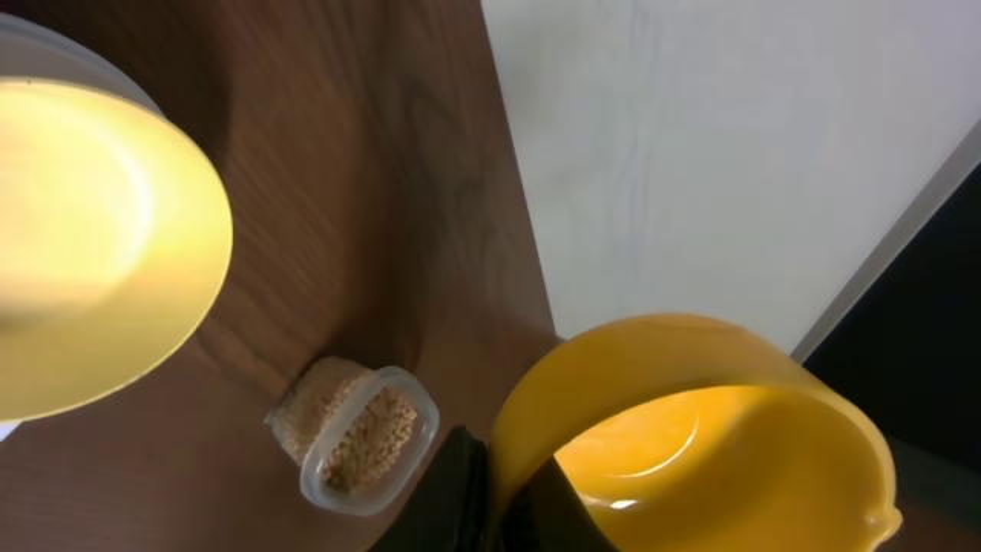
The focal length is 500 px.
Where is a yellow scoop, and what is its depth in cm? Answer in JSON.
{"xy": [716, 453], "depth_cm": 11.6}
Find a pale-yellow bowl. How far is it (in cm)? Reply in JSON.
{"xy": [114, 201], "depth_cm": 20.6}
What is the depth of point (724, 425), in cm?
11.4
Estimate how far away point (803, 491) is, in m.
0.106
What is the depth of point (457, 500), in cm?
6.6
